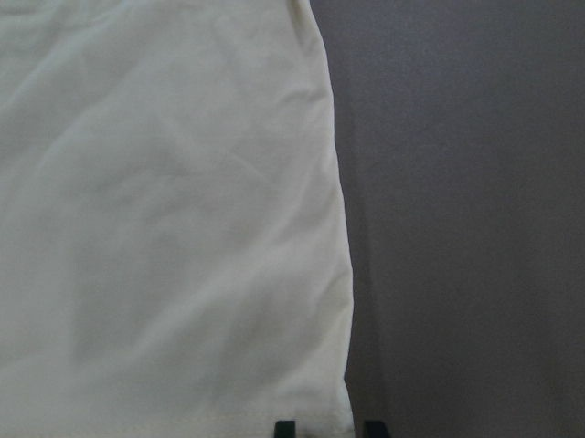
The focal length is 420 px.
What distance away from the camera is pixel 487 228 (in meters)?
0.182

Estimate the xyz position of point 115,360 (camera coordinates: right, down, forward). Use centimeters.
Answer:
(-7.0, 5.6, 16.5)

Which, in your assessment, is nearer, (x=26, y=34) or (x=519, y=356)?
(x=519, y=356)

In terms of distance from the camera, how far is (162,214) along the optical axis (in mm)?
182

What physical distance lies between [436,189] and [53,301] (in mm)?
168

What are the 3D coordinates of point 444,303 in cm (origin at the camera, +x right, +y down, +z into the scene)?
(6.2, 3.5, 17.3)

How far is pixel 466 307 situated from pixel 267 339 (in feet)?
0.270

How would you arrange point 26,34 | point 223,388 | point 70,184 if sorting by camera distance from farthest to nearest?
point 26,34 > point 70,184 > point 223,388

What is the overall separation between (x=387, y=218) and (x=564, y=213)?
0.077m

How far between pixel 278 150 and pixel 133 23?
0.099 meters

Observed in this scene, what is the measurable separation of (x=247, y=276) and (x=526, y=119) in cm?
14.7

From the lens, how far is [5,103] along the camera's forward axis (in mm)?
196

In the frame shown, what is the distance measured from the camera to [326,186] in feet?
0.603

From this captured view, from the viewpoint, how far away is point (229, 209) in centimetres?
18.3

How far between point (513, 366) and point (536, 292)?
0.105 feet

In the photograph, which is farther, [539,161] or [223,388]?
[539,161]

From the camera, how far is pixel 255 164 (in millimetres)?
189

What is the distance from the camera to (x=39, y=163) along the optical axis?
0.616 ft

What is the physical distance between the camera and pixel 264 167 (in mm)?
188

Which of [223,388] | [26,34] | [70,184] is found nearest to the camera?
[223,388]

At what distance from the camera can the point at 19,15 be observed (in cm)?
21.1

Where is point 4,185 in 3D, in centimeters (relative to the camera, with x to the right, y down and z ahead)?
(-12.7, -1.4, 18.5)
